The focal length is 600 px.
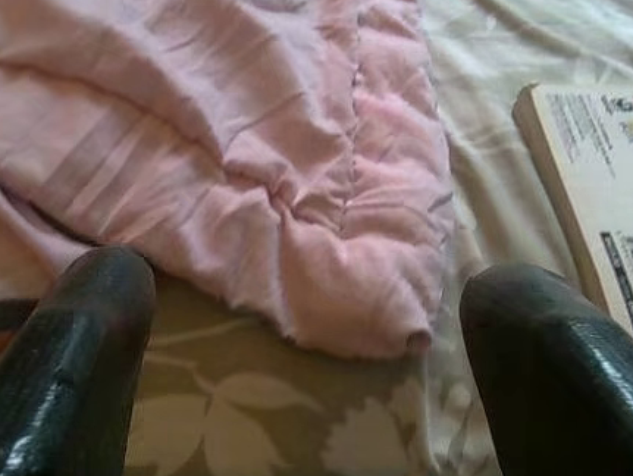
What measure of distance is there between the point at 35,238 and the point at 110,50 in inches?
3.23

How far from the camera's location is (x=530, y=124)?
30.3cm

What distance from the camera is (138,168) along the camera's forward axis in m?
0.216

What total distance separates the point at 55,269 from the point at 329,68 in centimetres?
15.9

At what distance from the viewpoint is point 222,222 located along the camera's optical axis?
0.223 meters

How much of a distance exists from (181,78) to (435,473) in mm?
190

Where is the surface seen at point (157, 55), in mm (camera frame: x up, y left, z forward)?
(73, 63, 232)

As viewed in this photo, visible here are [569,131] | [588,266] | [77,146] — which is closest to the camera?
[77,146]

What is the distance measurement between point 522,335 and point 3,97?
0.197m

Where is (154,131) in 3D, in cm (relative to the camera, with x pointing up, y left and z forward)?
(4.1, 6.2, 22.4)

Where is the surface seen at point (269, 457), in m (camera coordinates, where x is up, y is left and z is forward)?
(-0.089, 0.019, 0.235)

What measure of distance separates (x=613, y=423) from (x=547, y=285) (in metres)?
0.028

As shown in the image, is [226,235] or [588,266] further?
[588,266]

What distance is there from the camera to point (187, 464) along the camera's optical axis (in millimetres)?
233

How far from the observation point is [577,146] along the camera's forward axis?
29.8 cm

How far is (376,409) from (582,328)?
0.174 m

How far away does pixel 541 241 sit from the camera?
26.9cm

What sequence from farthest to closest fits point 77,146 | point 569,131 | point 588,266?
point 569,131 > point 588,266 > point 77,146

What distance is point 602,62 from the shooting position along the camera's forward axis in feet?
1.138

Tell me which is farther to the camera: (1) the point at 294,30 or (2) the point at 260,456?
(1) the point at 294,30

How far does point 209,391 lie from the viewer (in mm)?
230

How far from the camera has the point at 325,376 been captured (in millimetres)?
234

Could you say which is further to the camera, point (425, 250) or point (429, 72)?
point (429, 72)
